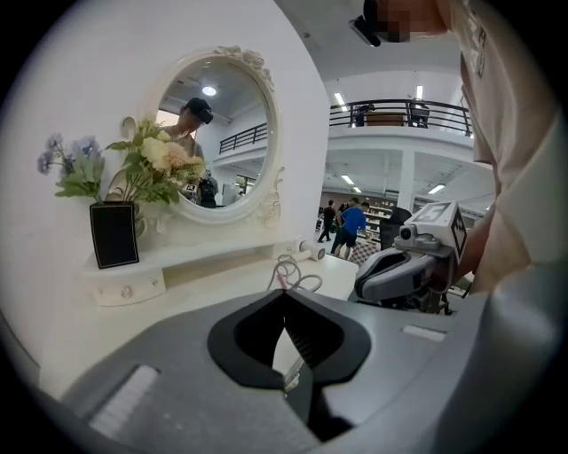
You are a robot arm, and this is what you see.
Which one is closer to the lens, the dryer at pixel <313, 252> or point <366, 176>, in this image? the dryer at pixel <313, 252>
